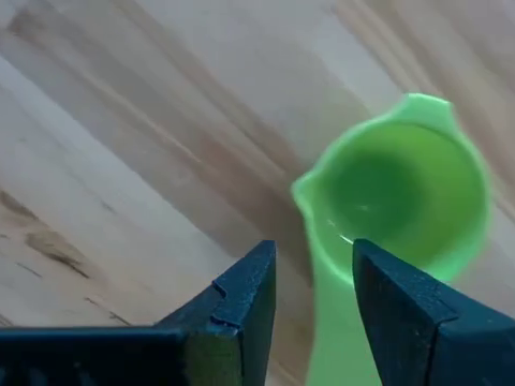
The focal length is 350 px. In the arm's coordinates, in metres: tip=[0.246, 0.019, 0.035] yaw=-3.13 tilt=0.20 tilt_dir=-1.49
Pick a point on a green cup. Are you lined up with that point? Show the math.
Green cup: pixel (392, 191)
Where the gripper would land: (312, 226)
Gap right in the image: about 0.035 m
Gap up in the image: about 0.014 m
Image right, in the arm's axes = (cos(yaw), sin(yaw)) = (cos(-3.13), sin(-3.13)) = (-1.000, -0.012)
Image up, in the arm's axes = (-sin(yaw), cos(yaw)) = (0.012, -1.000)
Move = gap right * image right + gap up * image up = 0.035 * (-1.000, -0.012) + 0.014 * (0.012, -1.000) = (-0.035, -0.014) m
New position = tip + move = (0.246, 0.019) + (-0.035, -0.014) = (0.211, 0.005) m
Length of the move = sqrt((-0.035)^2 + (-0.014)^2) = 0.038 m
Lined up (within 0.02 m)? 0.038 >= 0.02, so no
